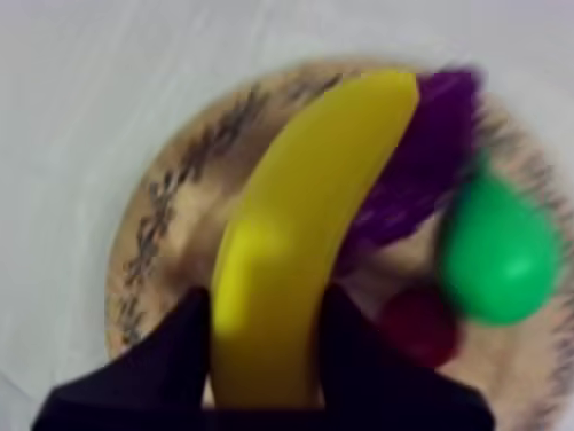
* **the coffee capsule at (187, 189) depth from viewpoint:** coffee capsule not found
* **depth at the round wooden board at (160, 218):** 256 millimeters
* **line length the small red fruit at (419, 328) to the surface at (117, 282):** 176 millimeters
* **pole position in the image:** no pole in this image
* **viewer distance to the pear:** 182 millimeters
